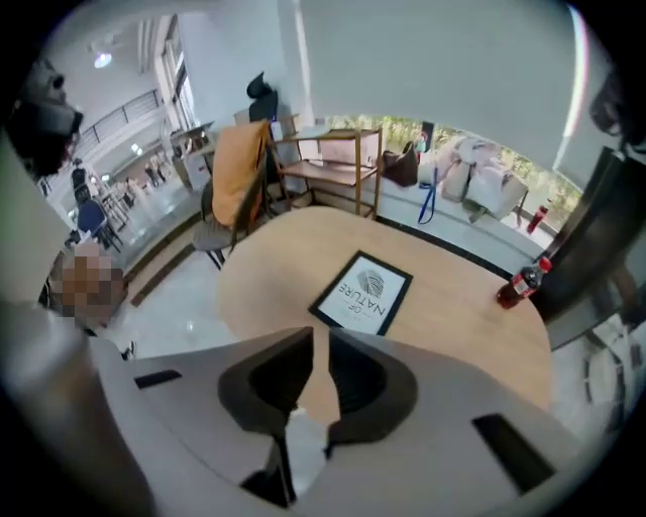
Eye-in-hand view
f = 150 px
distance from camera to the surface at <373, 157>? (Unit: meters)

I'd say 0.994 m.

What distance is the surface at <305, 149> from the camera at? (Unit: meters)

About 1.129 m.

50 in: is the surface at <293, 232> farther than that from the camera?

no

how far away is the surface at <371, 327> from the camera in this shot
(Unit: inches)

Depth: 10.8 in.

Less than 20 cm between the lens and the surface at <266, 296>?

no

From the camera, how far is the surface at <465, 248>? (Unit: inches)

Close to 30.6 in.

